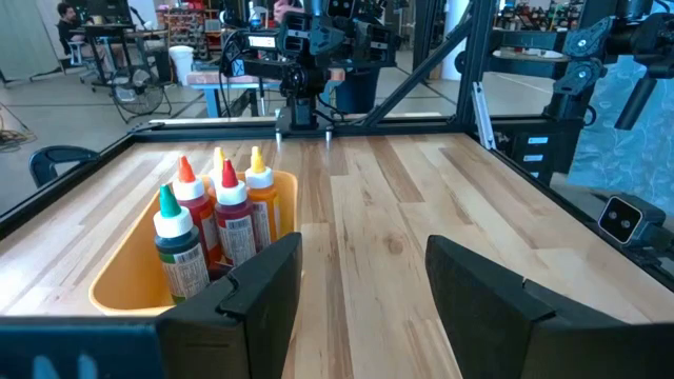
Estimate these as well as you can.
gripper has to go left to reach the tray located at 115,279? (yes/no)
Yes.

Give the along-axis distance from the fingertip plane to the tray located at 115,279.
Roughly 117 mm.

